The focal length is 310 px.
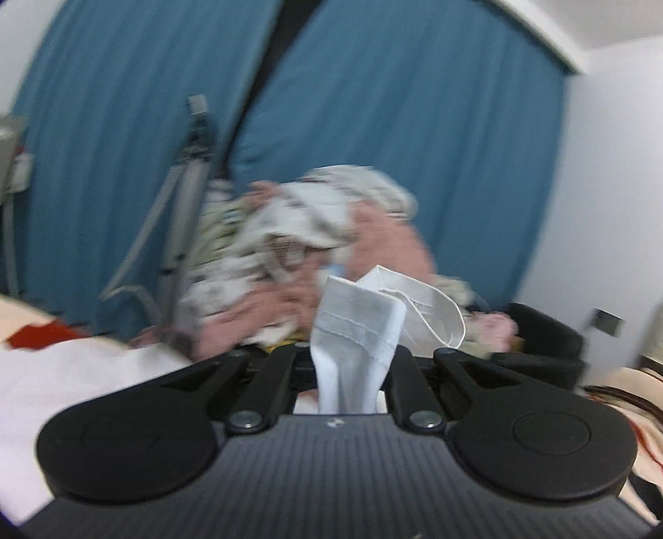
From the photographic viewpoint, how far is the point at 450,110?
4.375 feet

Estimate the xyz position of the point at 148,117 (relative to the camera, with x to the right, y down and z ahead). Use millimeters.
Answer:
(-798, -586, 1025)

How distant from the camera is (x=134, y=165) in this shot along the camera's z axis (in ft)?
3.454

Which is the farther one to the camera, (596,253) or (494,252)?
(494,252)

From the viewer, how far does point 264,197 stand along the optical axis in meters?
0.952

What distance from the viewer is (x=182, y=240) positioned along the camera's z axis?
39.70 inches

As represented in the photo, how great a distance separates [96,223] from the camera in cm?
104.4

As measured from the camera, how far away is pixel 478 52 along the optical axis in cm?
128.0

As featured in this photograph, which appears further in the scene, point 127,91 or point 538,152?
point 538,152

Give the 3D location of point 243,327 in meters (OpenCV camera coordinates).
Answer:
(-0.257, 0.194, 0.804)

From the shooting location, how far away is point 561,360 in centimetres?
90.9

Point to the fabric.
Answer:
[356, 327]

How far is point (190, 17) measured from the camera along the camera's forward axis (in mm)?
948

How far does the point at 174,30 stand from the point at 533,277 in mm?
2295

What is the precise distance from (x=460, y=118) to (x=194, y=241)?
1.356 m

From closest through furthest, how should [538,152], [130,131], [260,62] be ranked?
[130,131]
[260,62]
[538,152]

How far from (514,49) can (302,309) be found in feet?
6.105

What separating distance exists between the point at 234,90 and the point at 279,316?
93.3cm
